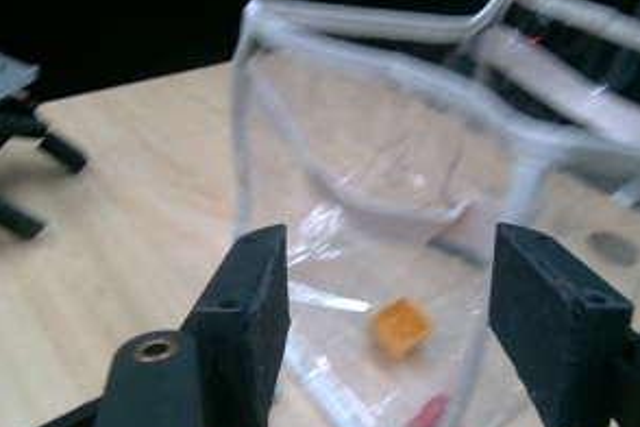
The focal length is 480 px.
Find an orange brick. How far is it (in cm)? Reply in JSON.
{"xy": [403, 325], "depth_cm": 33.0}
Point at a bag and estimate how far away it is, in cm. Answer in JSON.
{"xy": [360, 18], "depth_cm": 25.7}
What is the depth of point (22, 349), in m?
0.31
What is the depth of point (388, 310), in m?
0.34
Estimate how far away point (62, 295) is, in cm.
34.3
